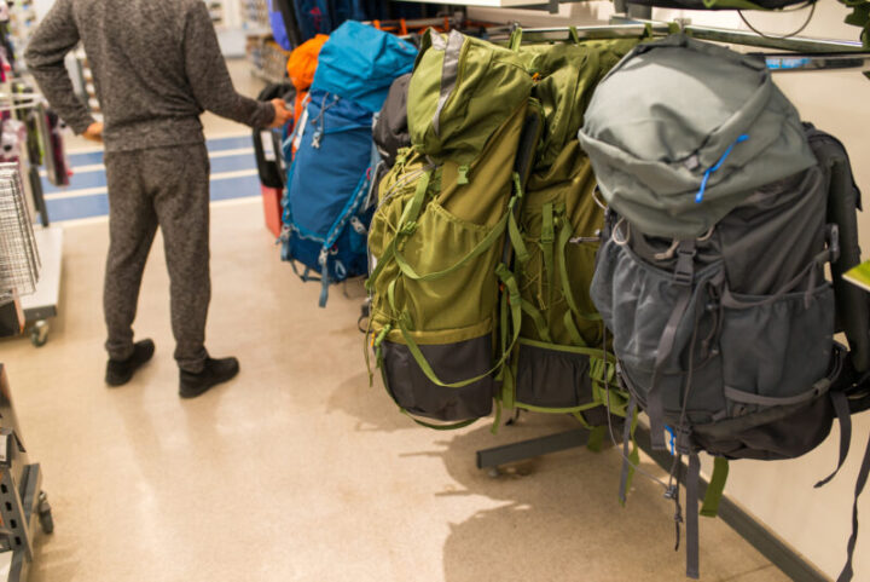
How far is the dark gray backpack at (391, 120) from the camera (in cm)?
215.0
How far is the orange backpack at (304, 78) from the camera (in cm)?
303.1
